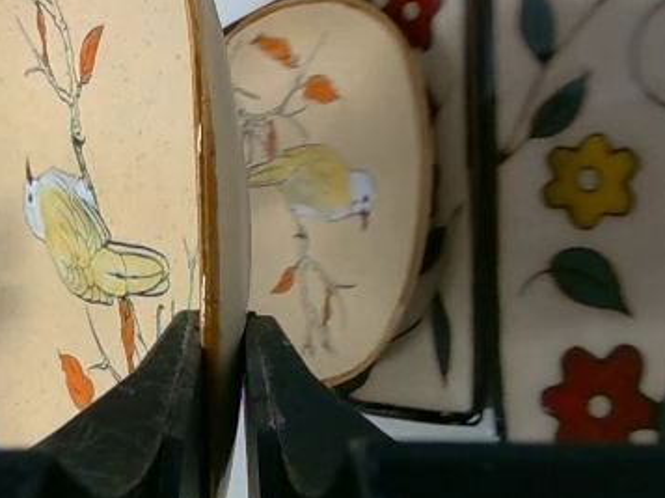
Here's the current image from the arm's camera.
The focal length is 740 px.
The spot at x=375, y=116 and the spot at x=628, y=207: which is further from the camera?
The spot at x=375, y=116.

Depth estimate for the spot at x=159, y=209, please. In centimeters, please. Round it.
17 cm.

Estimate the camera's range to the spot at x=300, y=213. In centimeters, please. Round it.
38 cm.

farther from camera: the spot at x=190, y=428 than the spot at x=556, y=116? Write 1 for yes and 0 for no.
0

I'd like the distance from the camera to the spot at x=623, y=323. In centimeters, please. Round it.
27 cm.

